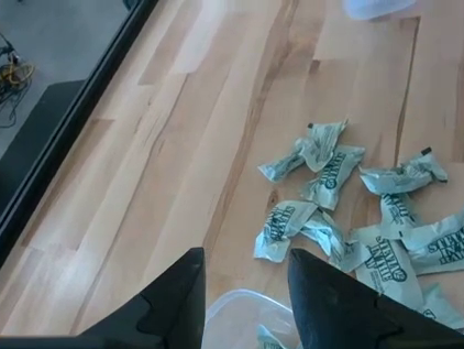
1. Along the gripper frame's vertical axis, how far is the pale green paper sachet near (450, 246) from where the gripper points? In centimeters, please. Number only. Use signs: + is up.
-3.9
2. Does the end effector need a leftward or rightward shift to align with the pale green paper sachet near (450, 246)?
right
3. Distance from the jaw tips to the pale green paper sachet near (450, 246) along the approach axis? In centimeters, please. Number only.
8.8
